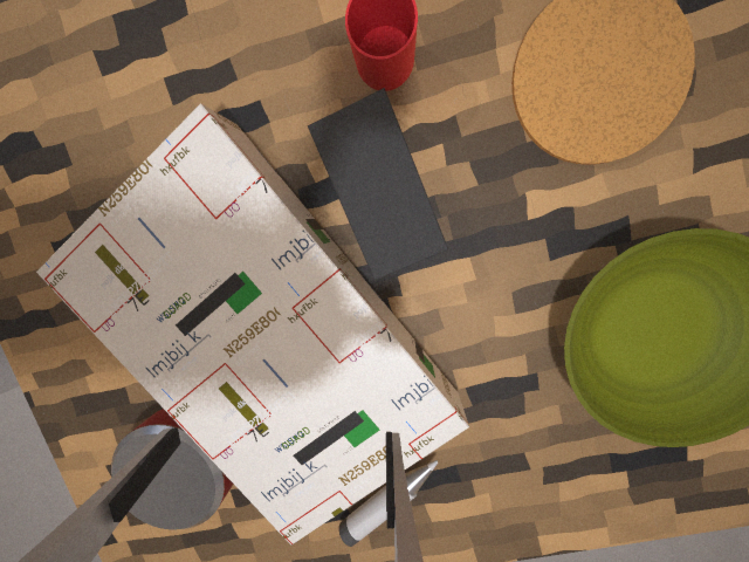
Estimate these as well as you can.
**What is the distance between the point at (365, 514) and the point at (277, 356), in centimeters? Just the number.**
15

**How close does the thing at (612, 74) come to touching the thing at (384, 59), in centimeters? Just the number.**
6

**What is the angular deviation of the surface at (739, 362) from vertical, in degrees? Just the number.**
51

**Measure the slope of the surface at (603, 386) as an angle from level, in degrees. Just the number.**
36

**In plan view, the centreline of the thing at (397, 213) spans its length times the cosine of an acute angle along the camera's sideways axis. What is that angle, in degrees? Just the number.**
67

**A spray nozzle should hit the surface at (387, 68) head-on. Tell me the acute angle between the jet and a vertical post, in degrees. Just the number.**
90

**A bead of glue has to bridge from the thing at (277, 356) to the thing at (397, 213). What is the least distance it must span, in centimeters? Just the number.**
1

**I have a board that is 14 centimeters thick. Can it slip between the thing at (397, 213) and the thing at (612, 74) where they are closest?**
nope

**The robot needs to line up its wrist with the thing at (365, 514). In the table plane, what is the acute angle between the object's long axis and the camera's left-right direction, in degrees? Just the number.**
45

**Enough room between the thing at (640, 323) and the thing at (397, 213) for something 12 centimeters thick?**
nope

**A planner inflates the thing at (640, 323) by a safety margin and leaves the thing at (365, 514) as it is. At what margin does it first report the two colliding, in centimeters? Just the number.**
11

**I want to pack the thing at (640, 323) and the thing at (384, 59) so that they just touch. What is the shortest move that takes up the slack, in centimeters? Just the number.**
16

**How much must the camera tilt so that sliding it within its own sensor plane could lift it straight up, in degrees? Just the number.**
79

